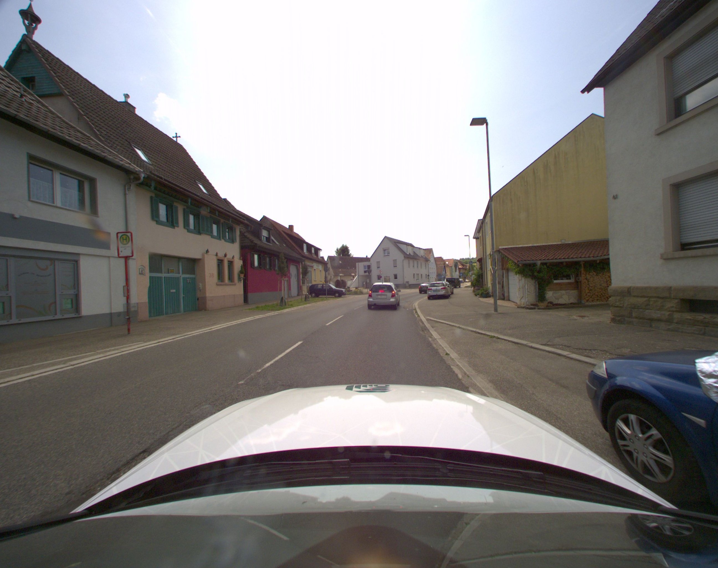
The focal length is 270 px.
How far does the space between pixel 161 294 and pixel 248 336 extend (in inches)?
316

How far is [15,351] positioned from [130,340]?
213cm

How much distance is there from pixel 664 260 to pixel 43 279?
16.9 meters

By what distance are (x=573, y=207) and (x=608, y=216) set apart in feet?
35.1

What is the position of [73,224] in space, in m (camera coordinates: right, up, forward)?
(-9.51, 1.88, 8.80)

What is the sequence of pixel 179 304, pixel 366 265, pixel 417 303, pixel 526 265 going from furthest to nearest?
pixel 366 265
pixel 417 303
pixel 179 304
pixel 526 265

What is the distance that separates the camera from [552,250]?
14123 mm

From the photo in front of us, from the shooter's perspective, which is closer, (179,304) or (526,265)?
(526,265)

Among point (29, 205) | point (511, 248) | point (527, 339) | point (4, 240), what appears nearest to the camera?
point (527, 339)

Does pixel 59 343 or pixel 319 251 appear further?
pixel 319 251

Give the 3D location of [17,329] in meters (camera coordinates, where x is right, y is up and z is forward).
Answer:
(-9.54, -1.27, 7.40)

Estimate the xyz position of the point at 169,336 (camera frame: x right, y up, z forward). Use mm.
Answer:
(-5747, -1574, 7927)

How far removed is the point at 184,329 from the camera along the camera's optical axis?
9092mm

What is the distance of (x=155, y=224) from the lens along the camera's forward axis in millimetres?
12230

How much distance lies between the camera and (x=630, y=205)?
7112 millimetres

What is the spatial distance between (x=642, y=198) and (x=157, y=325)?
1561cm

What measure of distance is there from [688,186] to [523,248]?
34.8 feet

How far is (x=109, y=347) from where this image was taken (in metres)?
6.60

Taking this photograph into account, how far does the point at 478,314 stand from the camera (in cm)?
1082

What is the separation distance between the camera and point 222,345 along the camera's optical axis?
687 cm

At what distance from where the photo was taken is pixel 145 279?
11.5m

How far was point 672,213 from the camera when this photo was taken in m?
6.21

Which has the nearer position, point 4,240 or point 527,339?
point 527,339
